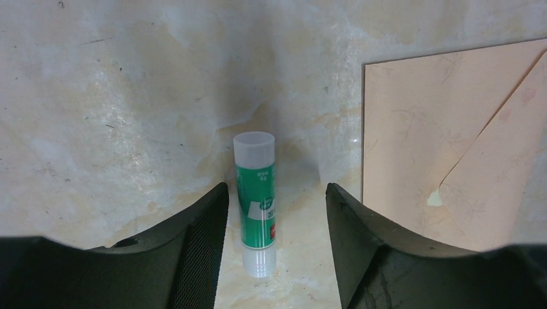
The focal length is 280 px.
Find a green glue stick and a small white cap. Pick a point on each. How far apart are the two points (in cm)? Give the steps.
Green glue stick: at (253, 143), depth ≈ 12.9 cm
Small white cap: at (258, 257), depth ≈ 15.1 cm
Difference across the image ≈ 6.2 cm
Depth difference = 15.1 − 12.9 = 2.2 cm
Distance = √(difference across the image² + depth difference²) = √(6.2² + 2.2²) = 6.6 cm
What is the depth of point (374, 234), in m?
0.086
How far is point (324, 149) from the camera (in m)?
0.152
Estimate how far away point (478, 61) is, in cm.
14.3
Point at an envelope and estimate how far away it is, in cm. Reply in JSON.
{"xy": [455, 105], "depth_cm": 15.1}
